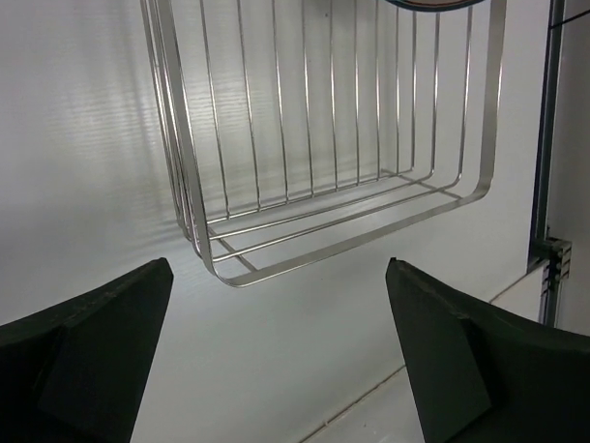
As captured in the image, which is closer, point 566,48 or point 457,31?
point 457,31

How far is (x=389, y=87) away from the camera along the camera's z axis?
421mm

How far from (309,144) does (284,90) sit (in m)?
0.056

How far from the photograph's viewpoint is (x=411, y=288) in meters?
0.118

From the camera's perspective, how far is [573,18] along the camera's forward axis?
2.442 ft

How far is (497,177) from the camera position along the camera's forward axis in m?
0.603

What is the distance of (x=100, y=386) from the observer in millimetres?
93

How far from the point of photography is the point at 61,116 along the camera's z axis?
0.818ft

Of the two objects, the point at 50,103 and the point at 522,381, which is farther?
the point at 50,103

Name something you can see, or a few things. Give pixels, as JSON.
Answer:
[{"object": "teal-rimmed plate", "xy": [426, 0]}]

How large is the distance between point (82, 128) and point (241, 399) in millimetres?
294

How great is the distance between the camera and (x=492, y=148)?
0.370 metres

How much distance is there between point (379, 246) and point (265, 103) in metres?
0.229

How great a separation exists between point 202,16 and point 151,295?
0.803 feet

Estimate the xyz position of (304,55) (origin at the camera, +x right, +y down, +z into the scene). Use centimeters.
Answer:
(0.9, -15.3, 34.7)

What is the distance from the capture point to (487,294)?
0.650 metres

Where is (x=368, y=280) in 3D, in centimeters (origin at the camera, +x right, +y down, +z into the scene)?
(9.0, 7.3, 46.6)
